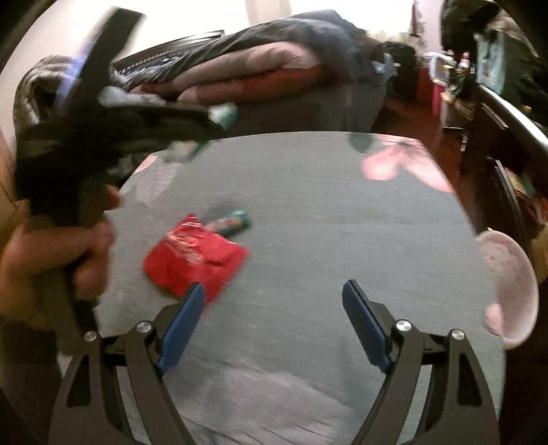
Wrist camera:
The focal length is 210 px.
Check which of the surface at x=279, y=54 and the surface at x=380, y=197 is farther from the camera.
The surface at x=279, y=54
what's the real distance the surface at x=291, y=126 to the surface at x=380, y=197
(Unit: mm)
386mm
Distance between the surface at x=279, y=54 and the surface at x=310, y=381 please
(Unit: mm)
570mm
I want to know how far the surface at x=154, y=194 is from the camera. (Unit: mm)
293mm
